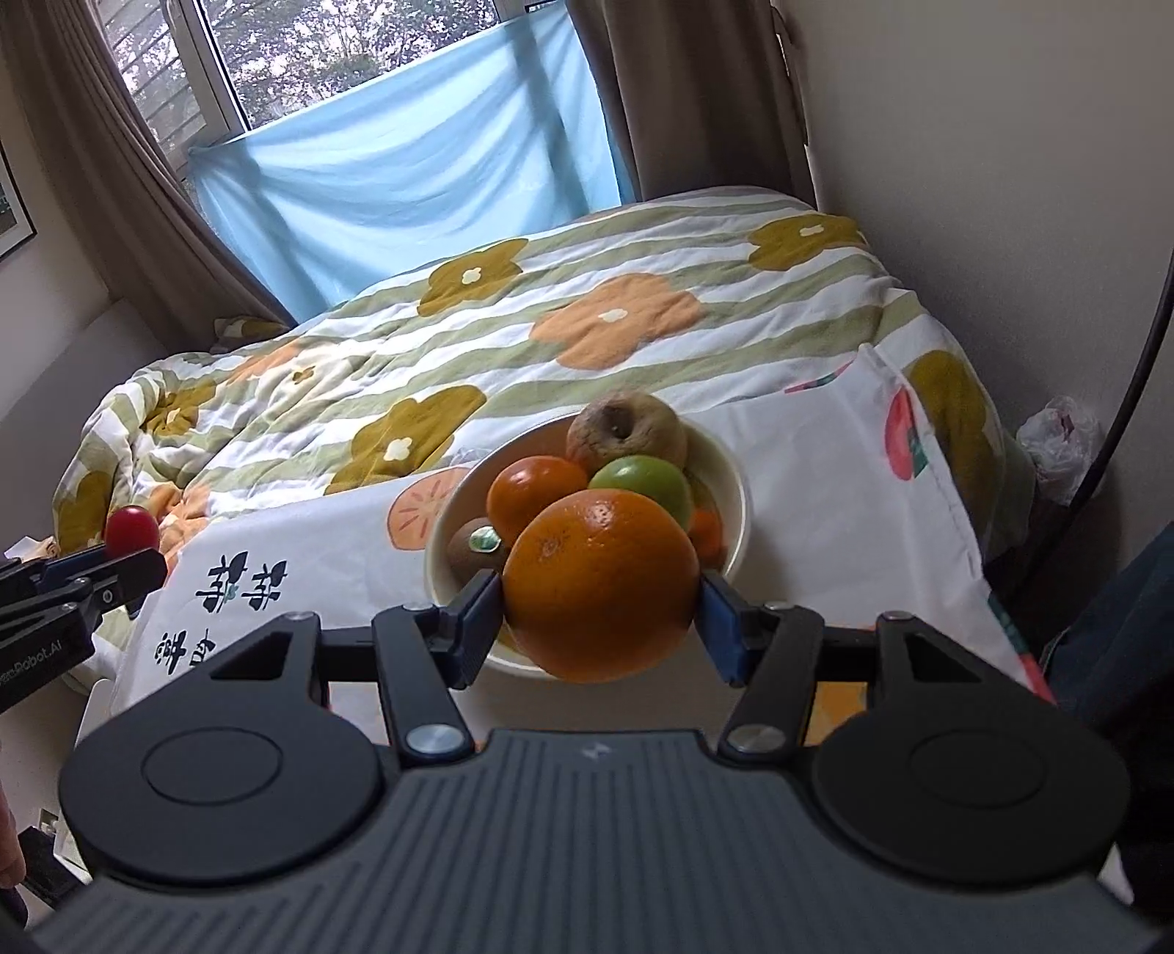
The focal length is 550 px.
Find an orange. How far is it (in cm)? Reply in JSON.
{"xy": [601, 577], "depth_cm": 11.9}
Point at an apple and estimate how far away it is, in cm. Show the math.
Position in the image: (654, 478)
Edge pixels: (605, 464), (693, 502)
Size in the image = √((693 - 605)² + (502 - 464)²) = 96 px
True size ≈ 4.7 cm
Distance = focal length × true size / size in the image = 550 × 4.7 / 96 = 26.9 cm
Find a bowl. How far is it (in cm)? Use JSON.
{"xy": [711, 461], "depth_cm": 33.4}
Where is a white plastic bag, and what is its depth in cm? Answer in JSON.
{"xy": [1062, 439], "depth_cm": 55.3}
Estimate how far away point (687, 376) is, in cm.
74.0
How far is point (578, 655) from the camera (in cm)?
12.1
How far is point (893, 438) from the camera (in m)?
0.318
